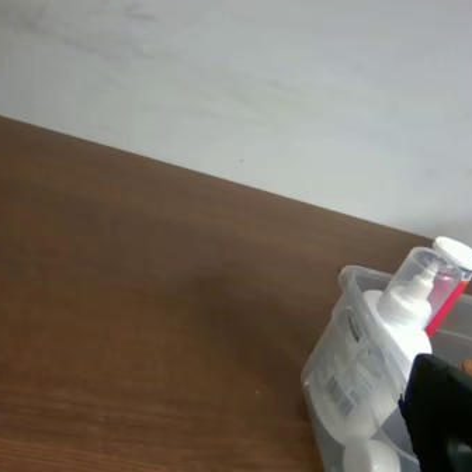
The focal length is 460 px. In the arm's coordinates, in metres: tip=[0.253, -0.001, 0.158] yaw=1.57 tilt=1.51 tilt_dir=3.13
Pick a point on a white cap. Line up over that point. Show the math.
White cap: at (455, 249)
Where the gripper would land: below the picture
Gap right in the picture ≈ 0.194 m
Gap up in the picture ≈ 0.184 m
Picture right, in the arm's axes = (cos(yaw), sin(yaw)) = (cos(1.57), sin(1.57)) = (0.001, 1.000)
Picture up, in the arm's axes = (-sin(yaw), cos(yaw)) = (-1.000, 0.001)
Move = gap right · picture right + gap up · picture up = 0.194 · (0.001, 1.000) + 0.184 · (-1.000, 0.001) = (-0.184, 0.194) m
New position = tip + move = (0.253, -0.001) + (-0.184, 0.194) = (0.069, 0.193) m
Length of the move = √((-0.184)² + 0.194²) = 0.267 m
Lined up to begin with (within 0.02 m)? 0.267 ≥ 0.02, so no
